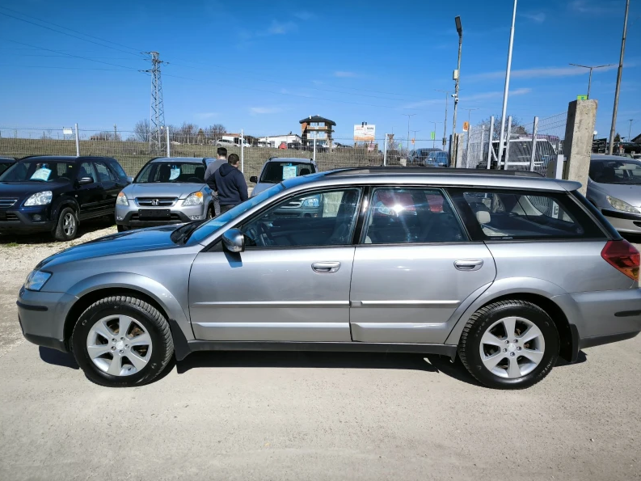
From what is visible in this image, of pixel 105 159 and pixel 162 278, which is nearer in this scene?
pixel 162 278

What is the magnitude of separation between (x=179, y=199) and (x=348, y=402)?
6.37 m

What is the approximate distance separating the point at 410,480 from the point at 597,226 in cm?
234

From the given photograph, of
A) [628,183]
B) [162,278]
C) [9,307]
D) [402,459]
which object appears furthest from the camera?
[628,183]

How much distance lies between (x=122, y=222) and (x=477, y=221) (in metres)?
7.11

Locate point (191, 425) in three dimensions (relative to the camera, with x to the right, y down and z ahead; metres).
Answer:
(-0.84, 1.21, 3.00)

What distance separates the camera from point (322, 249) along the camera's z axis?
3354mm

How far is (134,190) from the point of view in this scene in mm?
8802

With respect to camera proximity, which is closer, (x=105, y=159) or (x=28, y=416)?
(x=28, y=416)

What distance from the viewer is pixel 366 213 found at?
347cm

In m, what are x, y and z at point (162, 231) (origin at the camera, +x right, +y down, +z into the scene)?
(-1.42, -0.08, 4.13)

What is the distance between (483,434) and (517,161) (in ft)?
35.5

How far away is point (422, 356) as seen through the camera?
409 cm

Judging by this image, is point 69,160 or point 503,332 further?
point 69,160

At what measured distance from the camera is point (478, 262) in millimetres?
3318

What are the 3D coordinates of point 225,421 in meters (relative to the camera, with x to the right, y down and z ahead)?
(-0.63, 1.20, 3.06)

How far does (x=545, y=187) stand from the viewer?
140 inches

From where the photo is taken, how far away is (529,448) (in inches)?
111

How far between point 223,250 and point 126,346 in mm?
1021

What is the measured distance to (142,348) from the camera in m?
3.46

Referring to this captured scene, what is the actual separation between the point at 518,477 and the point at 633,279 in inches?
71.7

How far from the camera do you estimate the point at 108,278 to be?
3.30 m

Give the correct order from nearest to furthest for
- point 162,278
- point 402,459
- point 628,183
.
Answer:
point 402,459, point 162,278, point 628,183
